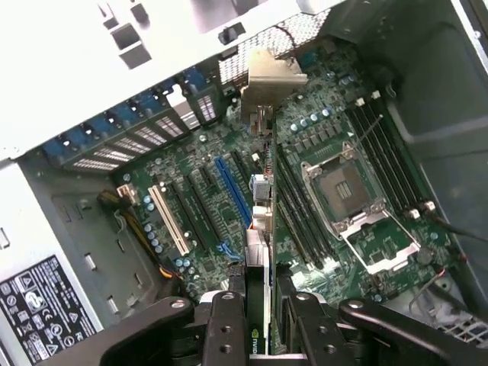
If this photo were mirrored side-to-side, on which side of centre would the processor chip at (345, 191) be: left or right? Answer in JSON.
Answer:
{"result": "left"}
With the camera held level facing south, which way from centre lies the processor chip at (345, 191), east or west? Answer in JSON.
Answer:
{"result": "west"}
